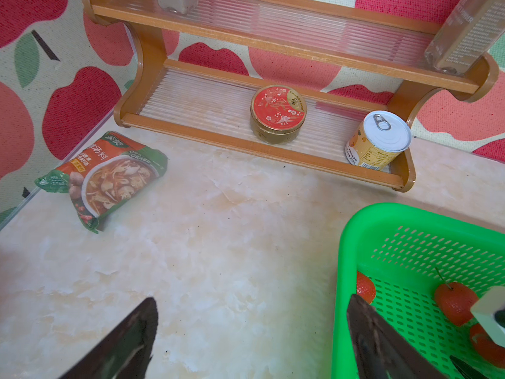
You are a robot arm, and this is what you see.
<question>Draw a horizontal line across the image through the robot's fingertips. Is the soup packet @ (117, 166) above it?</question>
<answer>yes</answer>
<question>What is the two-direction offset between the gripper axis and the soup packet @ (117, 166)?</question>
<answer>left by 7.7 inches / down by 1.1 inches</answer>
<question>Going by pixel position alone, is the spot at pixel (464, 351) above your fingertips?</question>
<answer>no</answer>
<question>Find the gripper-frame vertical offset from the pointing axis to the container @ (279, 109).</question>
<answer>up by 1.3 inches</answer>
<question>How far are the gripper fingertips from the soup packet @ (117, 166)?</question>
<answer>~11.9 inches</answer>
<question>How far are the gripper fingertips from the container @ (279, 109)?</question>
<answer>~12.9 inches</answer>
